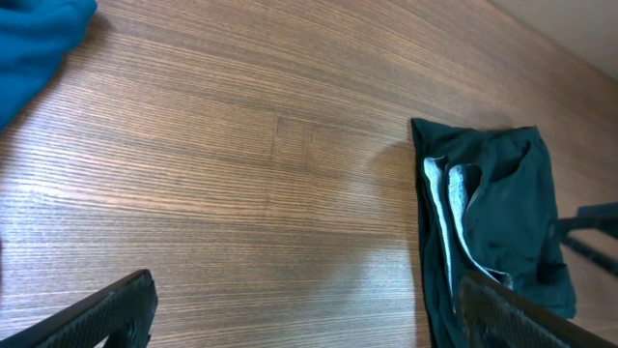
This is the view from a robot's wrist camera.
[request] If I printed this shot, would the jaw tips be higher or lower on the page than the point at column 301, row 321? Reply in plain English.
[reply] The jaw tips are higher in the shot.
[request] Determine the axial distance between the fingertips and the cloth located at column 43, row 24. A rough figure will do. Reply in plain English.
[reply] Measured along the approach axis, the fingertips are short of the cloth located at column 43, row 24 by 14 cm.
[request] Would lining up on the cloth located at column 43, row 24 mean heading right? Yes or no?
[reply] No.
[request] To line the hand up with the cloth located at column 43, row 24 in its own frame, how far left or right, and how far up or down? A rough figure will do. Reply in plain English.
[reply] The alignment correction needed for the cloth located at column 43, row 24 in the gripper frame is 16 cm to the left and 7 cm up.
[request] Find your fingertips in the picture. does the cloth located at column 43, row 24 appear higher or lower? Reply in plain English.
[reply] In the picture, the cloth located at column 43, row 24 appears higher than the fingertips.
